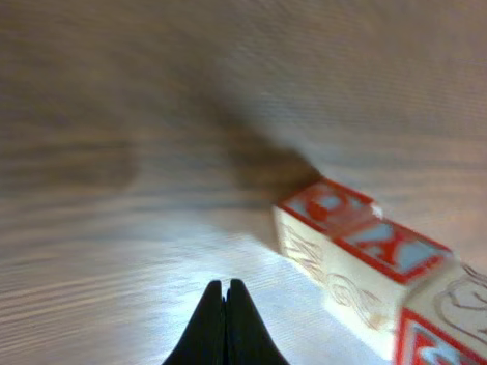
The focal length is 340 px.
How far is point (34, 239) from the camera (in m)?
0.098
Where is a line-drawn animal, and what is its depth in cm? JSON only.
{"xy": [475, 303], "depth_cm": 8.9}
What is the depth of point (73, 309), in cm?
11.2
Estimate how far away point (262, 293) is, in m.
0.159
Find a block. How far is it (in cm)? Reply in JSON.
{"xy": [383, 259], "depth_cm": 10.5}
